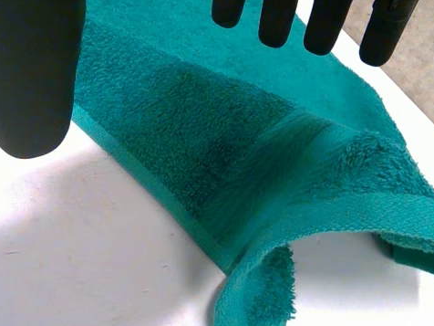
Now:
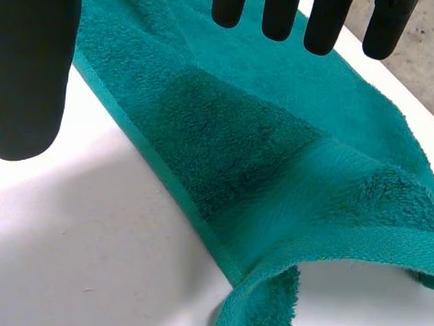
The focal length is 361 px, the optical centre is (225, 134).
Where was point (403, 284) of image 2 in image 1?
[374, 262]
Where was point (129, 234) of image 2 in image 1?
[70, 198]
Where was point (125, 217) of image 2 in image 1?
[66, 181]
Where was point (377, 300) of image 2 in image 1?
[345, 277]
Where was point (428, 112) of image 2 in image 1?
[408, 100]
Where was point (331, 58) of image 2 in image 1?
hidden
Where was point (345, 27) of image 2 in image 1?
hidden
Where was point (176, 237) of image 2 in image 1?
[124, 205]
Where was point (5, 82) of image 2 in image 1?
on the gripper
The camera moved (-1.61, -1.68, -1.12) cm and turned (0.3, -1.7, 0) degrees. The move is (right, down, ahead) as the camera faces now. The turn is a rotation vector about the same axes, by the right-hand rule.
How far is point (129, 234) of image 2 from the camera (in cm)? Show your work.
Match in image 1: (70, 198)
Lens distortion: small
With the camera's turn undone = (70, 198) rotated by (-0.3, 1.7, 0) degrees = (82, 199)
Disparity in x = 82 - 129 = -47 px
Pixels from centre = 82 - 225 = -143 px
Depth = (focal length × move right - pixels from centre × move ahead) / disparity = (361 × (-1.61) - (-143) × (-1.12)) / (-47) = (-581.21 - 160.16) / (-47) = -741.37 / (-47) = 15.8 cm
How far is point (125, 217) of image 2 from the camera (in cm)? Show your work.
Match in image 1: (66, 181)
Lens distortion: small
With the camera's turn undone = (66, 181) rotated by (-0.3, 1.7, 0) degrees = (79, 182)
Disparity in x = 79 - 125 = -46 px
Pixels from centre = 79 - 225 = -146 px
Depth = (focal length × move right - pixels from centre × move ahead) / disparity = (361 × (-1.61) - (-146) × (-1.12)) / (-46) = (-581.21 - 163.52) / (-46) = -744.73 / (-46) = 16.2 cm
